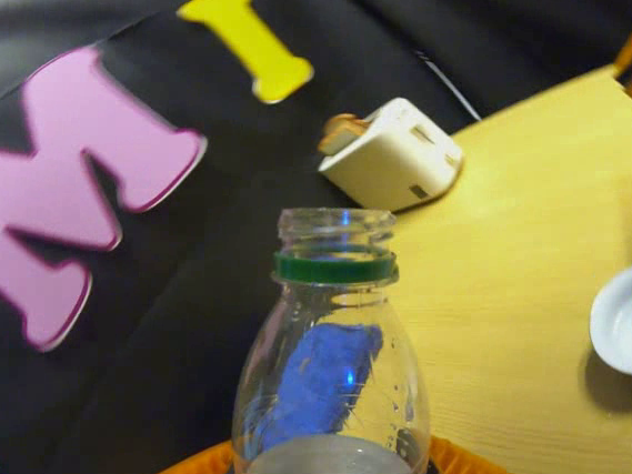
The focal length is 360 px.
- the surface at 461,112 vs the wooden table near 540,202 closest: The wooden table near 540,202.
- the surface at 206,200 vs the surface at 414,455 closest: The surface at 414,455.
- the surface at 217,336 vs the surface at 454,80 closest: The surface at 217,336.
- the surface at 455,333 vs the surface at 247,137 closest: The surface at 455,333.
